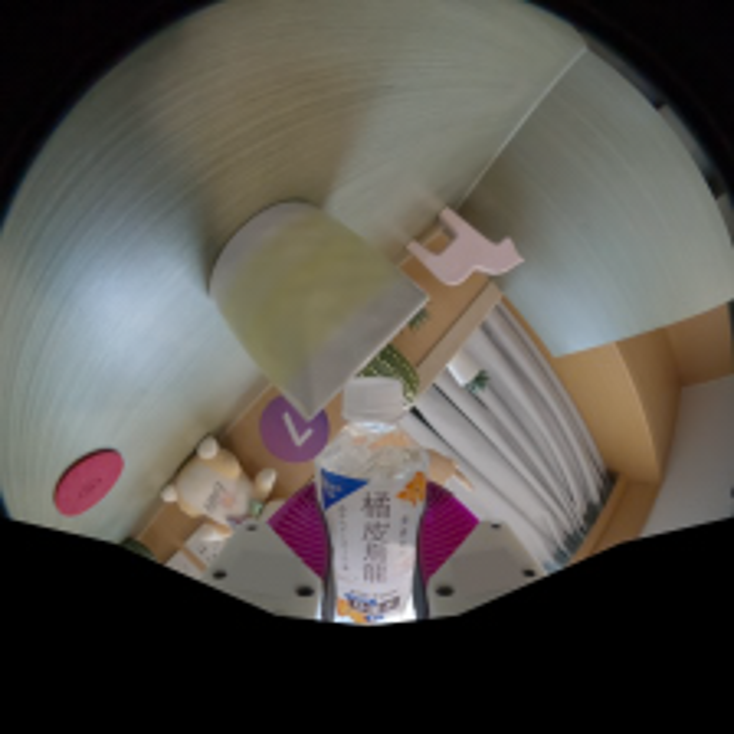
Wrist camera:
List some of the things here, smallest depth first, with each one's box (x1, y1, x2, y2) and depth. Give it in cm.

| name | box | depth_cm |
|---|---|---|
| teddy bear | [161, 436, 275, 541] | 32.6 |
| green cactus | [360, 344, 419, 403] | 41.1 |
| pink animal figurine | [410, 210, 524, 285] | 42.1 |
| purple round clock | [259, 396, 331, 462] | 45.6 |
| green cactus | [465, 370, 488, 393] | 54.9 |

